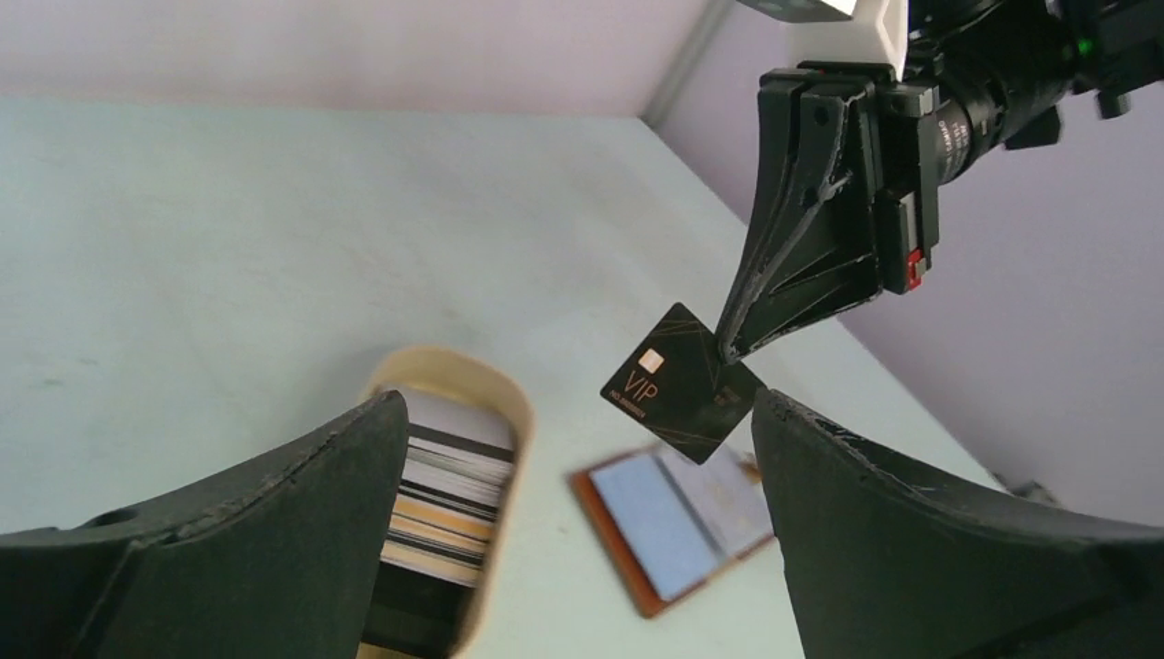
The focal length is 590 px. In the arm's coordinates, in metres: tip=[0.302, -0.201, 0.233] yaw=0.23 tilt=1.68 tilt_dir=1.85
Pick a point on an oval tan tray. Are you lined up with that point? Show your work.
Oval tan tray: at (430, 370)
Spot straight below the gripper: below the picture
Gap right in the picture: about -0.018 m
Gap up in the picture: about 0.169 m
Picture right, in the arm's axes = (cos(yaw), sin(yaw)) = (cos(0.23), sin(0.23)) = (0.974, 0.228)
Picture up, in the arm's axes = (-sin(yaw), cos(yaw)) = (-0.228, 0.974)
Move = gap right * picture right + gap up * picture up = -0.018 * (0.974, 0.228) + 0.169 * (-0.228, 0.974) = (-0.056, 0.161) m
New position = tip + move = (0.302, -0.201) + (-0.056, 0.161) = (0.246, -0.040) m
Length of the move = sqrt((-0.056)^2 + 0.161^2) = 0.170 m
Lined up (within 0.02 m)? 0.170 >= 0.02, so no
